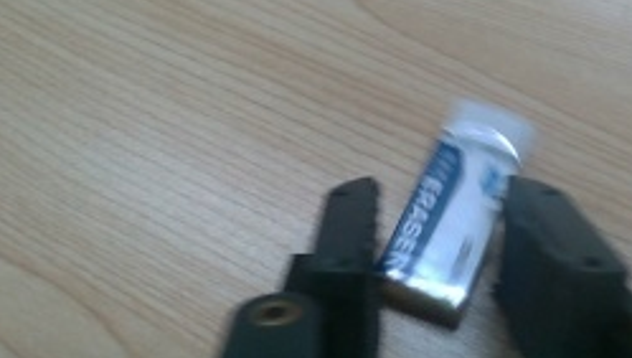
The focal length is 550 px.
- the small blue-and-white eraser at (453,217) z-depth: 10.1cm.
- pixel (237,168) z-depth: 12.8cm.
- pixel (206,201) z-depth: 12.5cm.
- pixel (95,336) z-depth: 11.4cm.
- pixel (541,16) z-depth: 13.6cm.
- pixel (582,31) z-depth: 13.3cm.
